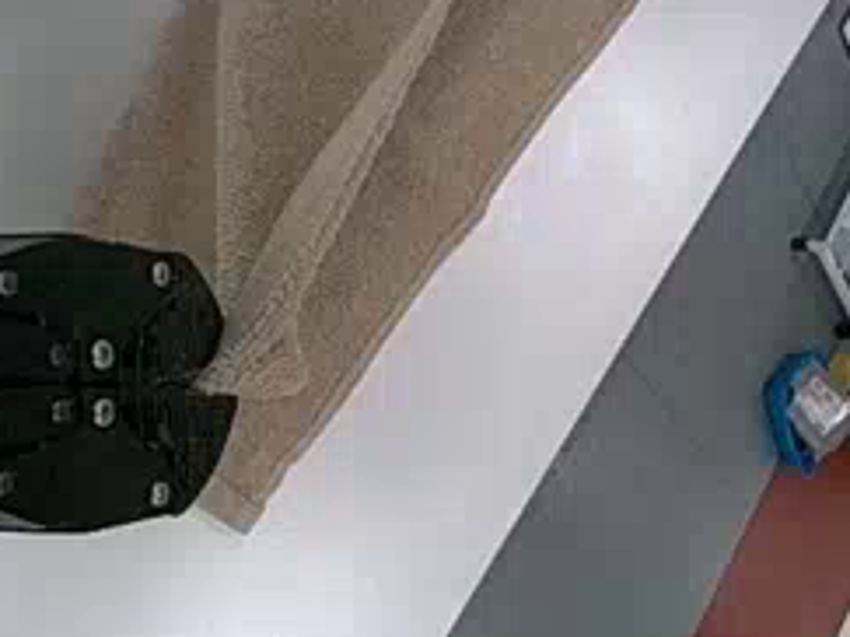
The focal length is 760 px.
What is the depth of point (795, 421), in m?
2.08
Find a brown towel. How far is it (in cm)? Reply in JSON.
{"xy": [383, 40], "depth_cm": 33.5}
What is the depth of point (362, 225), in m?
0.36
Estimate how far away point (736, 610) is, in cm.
218.9
